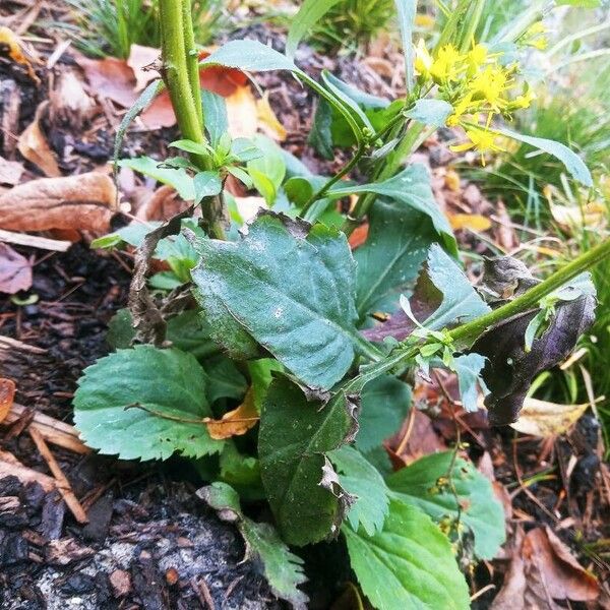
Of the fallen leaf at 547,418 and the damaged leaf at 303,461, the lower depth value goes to the damaged leaf.
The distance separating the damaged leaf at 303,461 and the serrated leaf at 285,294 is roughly 7.7 centimeters.
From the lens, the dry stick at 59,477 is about 48.1 centimeters away.
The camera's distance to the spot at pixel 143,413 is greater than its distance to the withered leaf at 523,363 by 6.3 centimeters.
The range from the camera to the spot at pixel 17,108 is 62.8 centimeters.
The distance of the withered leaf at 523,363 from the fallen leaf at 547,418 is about 26.6 centimeters.
